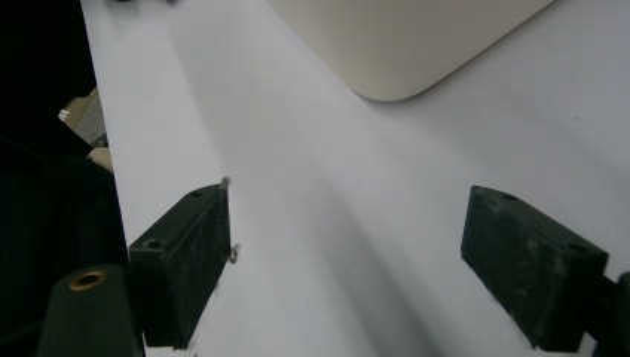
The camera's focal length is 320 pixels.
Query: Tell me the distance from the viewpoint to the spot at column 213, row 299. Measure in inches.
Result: 6.9 inches
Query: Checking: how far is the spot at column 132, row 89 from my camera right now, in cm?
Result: 29.0 centimeters
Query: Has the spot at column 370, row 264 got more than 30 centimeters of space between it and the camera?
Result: no
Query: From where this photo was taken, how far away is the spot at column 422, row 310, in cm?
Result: 13.6 centimeters
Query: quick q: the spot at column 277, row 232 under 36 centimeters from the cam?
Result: yes
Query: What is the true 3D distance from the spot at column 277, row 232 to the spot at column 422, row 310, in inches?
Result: 3.2 inches
